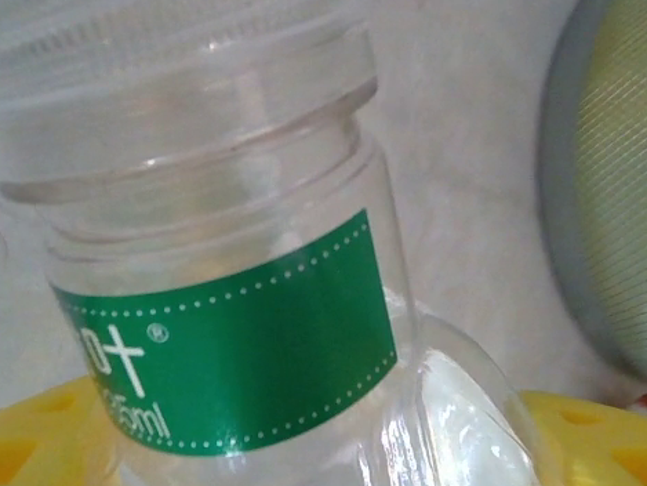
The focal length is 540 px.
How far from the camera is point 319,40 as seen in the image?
165mm

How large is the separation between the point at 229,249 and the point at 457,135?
150 mm

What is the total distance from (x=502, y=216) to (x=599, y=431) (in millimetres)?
144

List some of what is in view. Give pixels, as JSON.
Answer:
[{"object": "clear green-labelled bottle", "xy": [221, 293]}]

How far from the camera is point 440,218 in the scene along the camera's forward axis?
0.640 feet

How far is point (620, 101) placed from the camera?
183mm

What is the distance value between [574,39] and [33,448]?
8.70 inches

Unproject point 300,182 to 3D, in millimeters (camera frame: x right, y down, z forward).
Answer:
(-3, -8, 69)

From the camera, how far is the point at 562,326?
229mm

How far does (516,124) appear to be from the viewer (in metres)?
0.209

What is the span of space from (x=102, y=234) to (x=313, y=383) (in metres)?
0.032

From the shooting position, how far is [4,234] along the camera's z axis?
0.133 m

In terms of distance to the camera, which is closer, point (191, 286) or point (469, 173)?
point (191, 286)

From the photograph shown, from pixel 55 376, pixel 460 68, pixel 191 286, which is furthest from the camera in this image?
pixel 460 68

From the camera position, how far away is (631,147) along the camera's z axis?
0.178 metres

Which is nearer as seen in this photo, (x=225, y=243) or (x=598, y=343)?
(x=225, y=243)

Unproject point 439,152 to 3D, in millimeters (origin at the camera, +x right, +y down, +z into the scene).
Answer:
(41, -32, 192)

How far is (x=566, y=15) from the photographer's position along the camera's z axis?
8.52 inches
